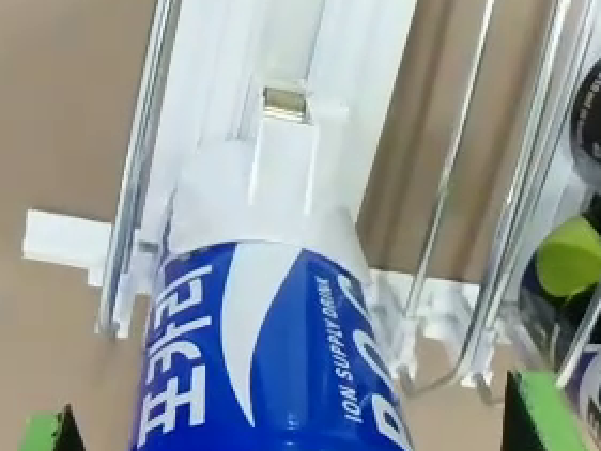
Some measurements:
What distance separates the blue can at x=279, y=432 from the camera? The camera is 11.1 centimetres from the blue can at x=279, y=432.
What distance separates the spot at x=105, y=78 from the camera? The camera is 22.1 centimetres from the spot at x=105, y=78.
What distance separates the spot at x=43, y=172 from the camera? The camera is 23.2 centimetres from the spot at x=43, y=172.
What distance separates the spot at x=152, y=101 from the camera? The camera is 22.0 centimetres from the spot at x=152, y=101.
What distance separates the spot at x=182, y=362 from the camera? The camera is 13.2 centimetres from the spot at x=182, y=362.
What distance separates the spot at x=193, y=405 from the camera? The camera is 12.1 centimetres from the spot at x=193, y=405.
